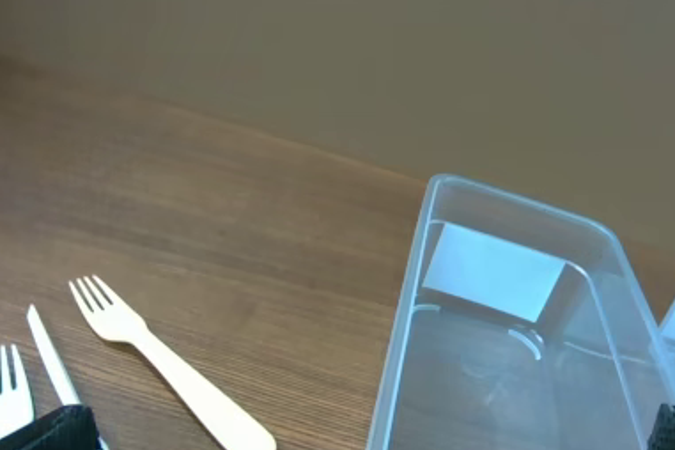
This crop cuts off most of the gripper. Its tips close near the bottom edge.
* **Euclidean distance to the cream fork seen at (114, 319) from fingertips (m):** 0.281
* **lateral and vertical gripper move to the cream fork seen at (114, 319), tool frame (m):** left 0.152, then down 0.120
